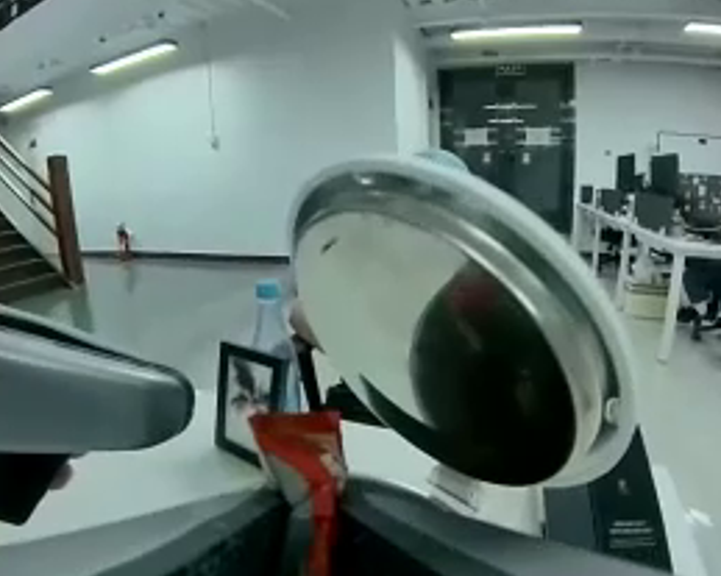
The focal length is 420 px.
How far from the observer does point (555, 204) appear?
5.04 metres

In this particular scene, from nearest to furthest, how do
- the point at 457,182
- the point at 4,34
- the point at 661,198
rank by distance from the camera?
the point at 457,182, the point at 661,198, the point at 4,34

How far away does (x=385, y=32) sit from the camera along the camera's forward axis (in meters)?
3.41

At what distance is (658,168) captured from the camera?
272.2cm

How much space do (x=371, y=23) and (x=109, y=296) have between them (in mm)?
3340

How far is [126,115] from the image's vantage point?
4.36 m

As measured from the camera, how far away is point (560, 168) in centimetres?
490.3

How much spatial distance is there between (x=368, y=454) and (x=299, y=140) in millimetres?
3754

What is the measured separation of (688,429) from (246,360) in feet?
7.55

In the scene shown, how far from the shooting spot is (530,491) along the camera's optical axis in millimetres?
460

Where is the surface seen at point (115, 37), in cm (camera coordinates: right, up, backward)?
(-256.7, 272.1, -368.9)

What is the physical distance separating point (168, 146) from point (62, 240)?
5.226 feet

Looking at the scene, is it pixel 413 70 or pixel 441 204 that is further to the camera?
pixel 413 70

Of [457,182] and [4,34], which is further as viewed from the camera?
[4,34]

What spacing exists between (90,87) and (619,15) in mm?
5961

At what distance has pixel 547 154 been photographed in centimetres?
490.1

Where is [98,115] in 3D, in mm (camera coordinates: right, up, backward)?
(-3224, 2187, -4467)

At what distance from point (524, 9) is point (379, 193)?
469.6 centimetres

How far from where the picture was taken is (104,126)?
448.1 centimetres

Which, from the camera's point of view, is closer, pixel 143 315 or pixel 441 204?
pixel 441 204

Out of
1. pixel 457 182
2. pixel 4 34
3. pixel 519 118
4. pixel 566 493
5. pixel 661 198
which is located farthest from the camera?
pixel 519 118

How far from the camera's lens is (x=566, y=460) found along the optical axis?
112 millimetres

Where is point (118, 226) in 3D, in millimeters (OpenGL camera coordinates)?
(-3056, 791, -4805)
